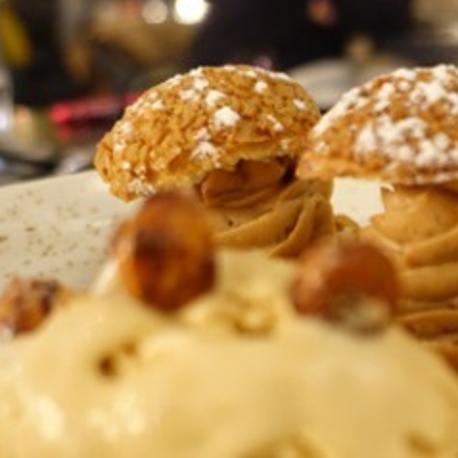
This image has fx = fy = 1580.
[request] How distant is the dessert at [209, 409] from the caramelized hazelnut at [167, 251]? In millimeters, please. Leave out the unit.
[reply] 21
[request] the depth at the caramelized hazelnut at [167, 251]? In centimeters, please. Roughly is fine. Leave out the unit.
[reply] 20
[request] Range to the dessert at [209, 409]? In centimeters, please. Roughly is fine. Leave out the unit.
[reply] 20
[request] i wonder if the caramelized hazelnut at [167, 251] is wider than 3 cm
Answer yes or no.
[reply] no
